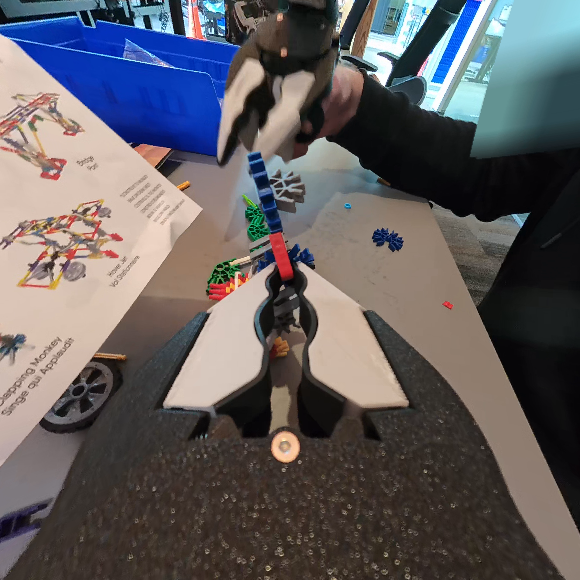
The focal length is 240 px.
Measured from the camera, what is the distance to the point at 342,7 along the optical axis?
3872 mm

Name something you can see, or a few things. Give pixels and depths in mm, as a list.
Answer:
- propped instruction sheet [62,219]: 105 mm
- blue notched strip [264,191]: 113 mm
- wheel [80,393]: 161 mm
- grey snowflake connector [287,188]: 176 mm
- blue bin [141,90]: 317 mm

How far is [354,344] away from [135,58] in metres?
0.583

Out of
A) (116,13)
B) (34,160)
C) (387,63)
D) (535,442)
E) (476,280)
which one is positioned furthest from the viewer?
(387,63)

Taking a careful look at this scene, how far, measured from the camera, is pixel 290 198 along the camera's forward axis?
0.172 metres

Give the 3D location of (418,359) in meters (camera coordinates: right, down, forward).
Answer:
(0.039, 0.022, 0.075)

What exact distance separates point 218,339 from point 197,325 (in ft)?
0.039

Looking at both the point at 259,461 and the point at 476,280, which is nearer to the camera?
the point at 259,461

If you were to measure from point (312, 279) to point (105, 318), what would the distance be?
0.091 meters

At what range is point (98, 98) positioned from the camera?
330 mm

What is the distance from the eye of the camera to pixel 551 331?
0.754ft

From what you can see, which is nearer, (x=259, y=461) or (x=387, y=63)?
(x=259, y=461)

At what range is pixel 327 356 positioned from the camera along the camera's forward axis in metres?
0.076

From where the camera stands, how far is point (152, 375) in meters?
0.071

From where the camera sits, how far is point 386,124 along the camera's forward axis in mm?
308

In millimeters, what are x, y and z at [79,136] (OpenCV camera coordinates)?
(-106, -77, 123)

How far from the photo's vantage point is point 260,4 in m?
1.222

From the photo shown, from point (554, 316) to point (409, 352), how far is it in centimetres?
26.0
